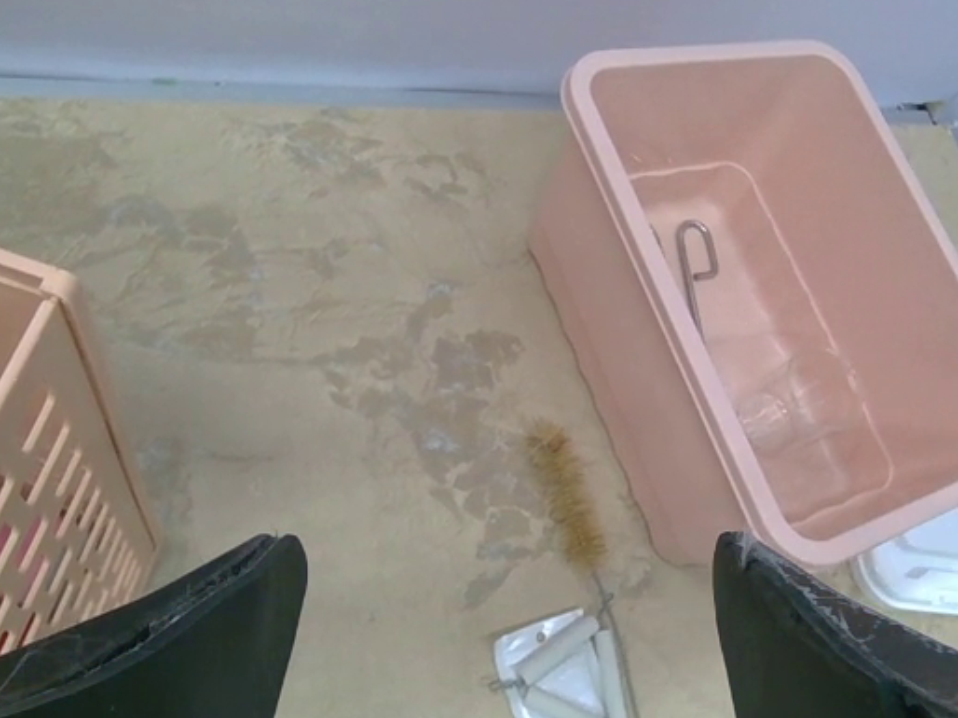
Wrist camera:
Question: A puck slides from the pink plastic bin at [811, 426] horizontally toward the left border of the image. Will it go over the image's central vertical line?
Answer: Yes

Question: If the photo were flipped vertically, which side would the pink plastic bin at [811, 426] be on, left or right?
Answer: Right

